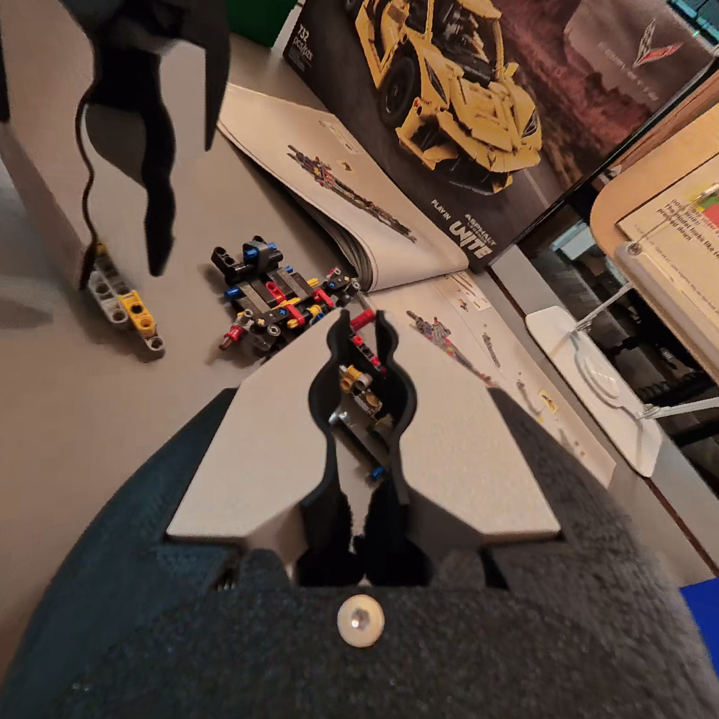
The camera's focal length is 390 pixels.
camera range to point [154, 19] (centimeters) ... 15
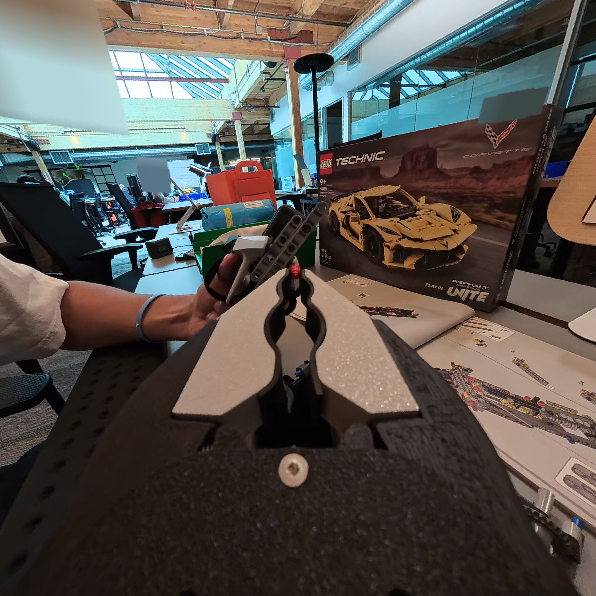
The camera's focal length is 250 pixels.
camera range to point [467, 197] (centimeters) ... 36
